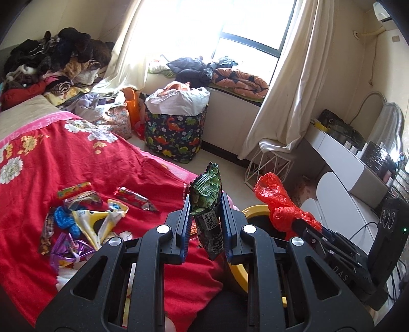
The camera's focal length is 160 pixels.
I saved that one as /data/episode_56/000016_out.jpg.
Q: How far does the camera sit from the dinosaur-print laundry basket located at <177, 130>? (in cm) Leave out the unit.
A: 118.0
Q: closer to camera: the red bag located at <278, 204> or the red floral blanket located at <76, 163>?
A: red bag
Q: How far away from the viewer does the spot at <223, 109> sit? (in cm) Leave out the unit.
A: 142.9
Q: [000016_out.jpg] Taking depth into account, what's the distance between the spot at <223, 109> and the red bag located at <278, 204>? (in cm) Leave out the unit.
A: 136.5
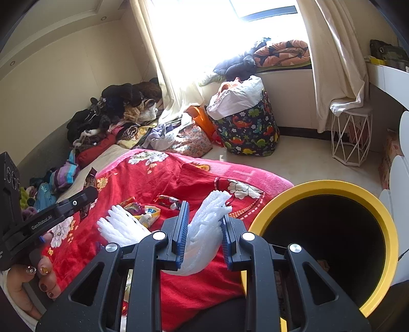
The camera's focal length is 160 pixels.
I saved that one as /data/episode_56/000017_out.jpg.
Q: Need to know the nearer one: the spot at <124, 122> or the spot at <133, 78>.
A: spot at <124, 122>
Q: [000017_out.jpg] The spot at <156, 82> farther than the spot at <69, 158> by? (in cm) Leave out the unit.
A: 66.1
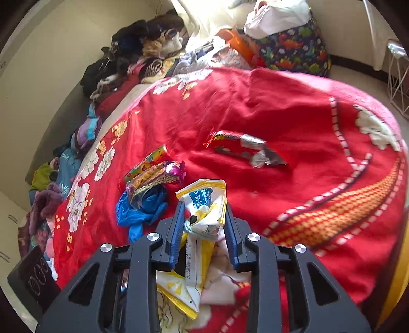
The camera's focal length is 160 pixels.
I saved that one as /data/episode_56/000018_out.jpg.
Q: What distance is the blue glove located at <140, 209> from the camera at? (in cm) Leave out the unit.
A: 16.7
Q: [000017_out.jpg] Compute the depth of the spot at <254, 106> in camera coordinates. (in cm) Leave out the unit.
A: 102.9
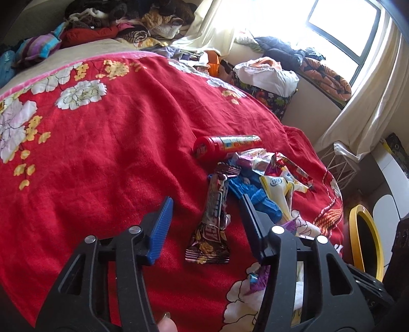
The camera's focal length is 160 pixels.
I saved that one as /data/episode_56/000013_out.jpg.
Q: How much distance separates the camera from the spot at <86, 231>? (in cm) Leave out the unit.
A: 8.8
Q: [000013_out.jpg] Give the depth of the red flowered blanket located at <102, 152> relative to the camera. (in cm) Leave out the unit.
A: 13.8
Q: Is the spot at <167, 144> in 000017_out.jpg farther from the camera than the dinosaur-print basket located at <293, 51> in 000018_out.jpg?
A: Yes
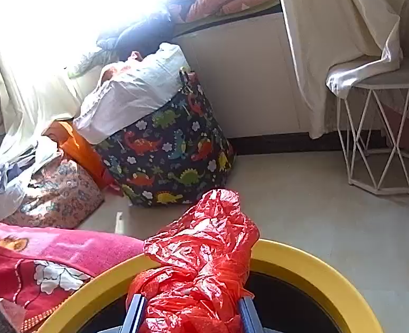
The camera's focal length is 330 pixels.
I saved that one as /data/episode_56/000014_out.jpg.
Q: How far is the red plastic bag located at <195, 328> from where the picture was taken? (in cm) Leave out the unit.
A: 8.8
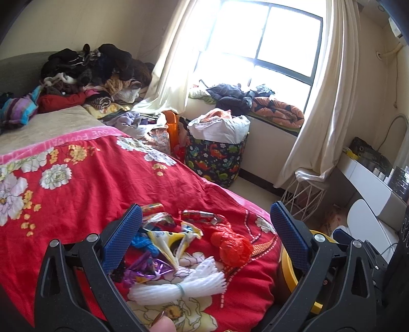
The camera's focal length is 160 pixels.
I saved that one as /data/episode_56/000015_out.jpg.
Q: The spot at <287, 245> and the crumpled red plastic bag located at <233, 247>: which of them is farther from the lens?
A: crumpled red plastic bag located at <233, 247>
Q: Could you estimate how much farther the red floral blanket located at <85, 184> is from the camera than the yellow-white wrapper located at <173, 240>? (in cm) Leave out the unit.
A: 6.6
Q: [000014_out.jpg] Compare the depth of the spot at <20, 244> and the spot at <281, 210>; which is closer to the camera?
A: spot at <20, 244>
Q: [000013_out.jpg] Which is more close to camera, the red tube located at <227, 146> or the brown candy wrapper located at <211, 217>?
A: brown candy wrapper
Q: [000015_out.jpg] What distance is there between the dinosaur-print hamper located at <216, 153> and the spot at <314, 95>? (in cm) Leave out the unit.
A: 100.3
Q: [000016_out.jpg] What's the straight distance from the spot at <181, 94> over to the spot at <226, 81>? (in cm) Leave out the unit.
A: 53.2
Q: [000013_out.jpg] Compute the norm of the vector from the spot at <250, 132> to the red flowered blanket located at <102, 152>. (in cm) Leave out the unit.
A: 23.3
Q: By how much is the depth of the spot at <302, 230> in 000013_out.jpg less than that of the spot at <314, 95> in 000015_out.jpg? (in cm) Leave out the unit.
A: 84.4
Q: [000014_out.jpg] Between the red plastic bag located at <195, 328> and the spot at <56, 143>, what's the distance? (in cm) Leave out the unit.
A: 168.8
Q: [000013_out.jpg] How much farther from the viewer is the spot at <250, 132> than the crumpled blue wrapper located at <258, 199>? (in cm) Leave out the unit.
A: 13.4
